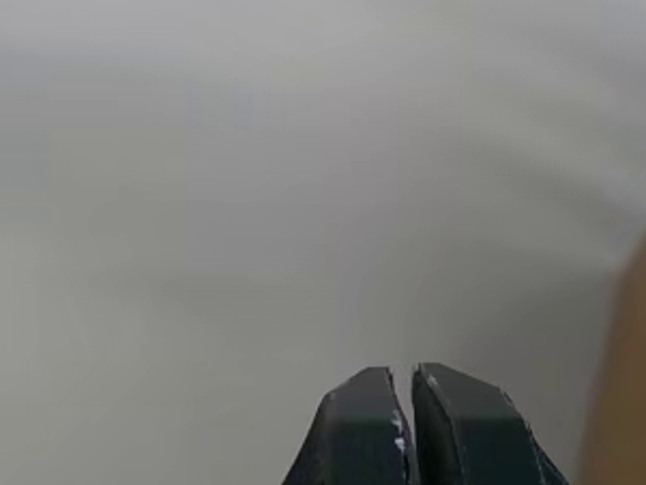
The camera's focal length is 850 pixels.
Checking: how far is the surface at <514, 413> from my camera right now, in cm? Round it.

8 centimeters.

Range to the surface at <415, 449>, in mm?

81 millimeters.

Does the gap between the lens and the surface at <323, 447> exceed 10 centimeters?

No.

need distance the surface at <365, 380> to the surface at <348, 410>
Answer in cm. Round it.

1 centimeter.

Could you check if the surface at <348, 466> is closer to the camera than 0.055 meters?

No.

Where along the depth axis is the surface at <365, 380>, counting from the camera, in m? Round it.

0.09 meters.

